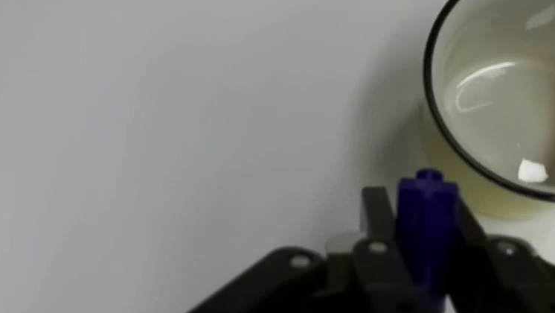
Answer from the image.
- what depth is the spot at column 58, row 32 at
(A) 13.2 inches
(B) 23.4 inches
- (A)
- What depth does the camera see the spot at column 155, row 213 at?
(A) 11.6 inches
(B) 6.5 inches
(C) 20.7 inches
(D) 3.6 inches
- (A)
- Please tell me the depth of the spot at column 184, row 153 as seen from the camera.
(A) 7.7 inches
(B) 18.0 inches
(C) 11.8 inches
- (C)
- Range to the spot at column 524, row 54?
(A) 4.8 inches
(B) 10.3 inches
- (B)
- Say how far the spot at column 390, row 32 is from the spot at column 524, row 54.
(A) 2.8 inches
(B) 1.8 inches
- (A)
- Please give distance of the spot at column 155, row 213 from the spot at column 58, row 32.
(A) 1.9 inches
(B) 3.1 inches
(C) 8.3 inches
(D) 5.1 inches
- (D)
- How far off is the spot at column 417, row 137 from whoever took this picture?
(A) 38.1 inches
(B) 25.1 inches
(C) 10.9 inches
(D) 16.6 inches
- (C)
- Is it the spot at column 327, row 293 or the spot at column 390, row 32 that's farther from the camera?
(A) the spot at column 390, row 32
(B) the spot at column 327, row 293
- (A)
